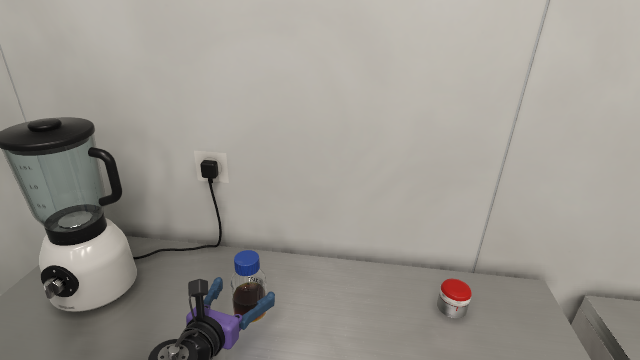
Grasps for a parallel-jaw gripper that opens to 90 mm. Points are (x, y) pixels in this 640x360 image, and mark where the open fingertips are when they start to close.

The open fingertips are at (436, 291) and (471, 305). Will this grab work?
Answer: Yes

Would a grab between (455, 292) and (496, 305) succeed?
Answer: No

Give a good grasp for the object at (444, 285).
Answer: [[434, 292], [474, 305]]

